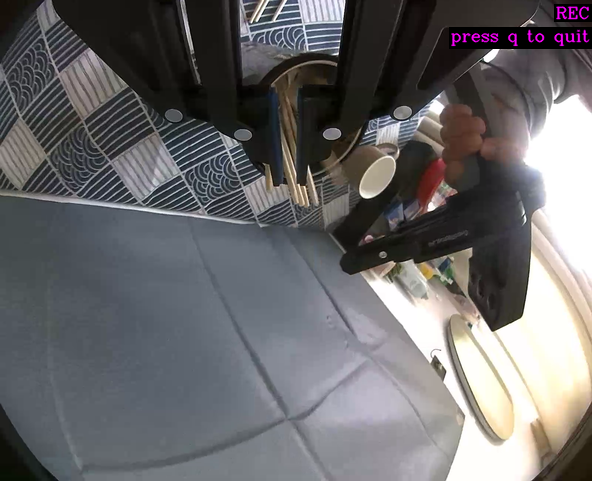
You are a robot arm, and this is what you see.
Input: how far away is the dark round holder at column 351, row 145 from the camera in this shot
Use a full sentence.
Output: The dark round holder at column 351, row 145 is at a depth of 181 millimeters.
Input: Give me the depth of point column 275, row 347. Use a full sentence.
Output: Looking through the camera, point column 275, row 347 is about 239 millimeters away.
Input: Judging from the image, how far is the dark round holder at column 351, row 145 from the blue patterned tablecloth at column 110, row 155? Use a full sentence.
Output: Going straight from the dark round holder at column 351, row 145 to the blue patterned tablecloth at column 110, row 155 covers 282 millimeters.
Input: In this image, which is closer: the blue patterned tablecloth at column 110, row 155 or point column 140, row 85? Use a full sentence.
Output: Weighing the blue patterned tablecloth at column 110, row 155 against point column 140, row 85 for camera distance, the nearer is point column 140, row 85.
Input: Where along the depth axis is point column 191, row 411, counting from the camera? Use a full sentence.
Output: From where the picture was taken, point column 191, row 411 is about 130 millimeters away.
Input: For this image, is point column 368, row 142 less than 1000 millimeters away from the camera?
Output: Yes.
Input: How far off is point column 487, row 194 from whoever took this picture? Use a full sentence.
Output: Seen from the camera, point column 487, row 194 lies at a depth of 105 millimeters.
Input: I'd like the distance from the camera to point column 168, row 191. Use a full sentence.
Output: Relative to the camera, point column 168, row 191 sits at a depth of 289 millimeters.
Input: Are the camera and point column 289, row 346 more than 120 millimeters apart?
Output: Yes.
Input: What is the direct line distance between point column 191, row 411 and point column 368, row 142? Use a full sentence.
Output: The distance from point column 191, row 411 to point column 368, row 142 is 511 millimeters.
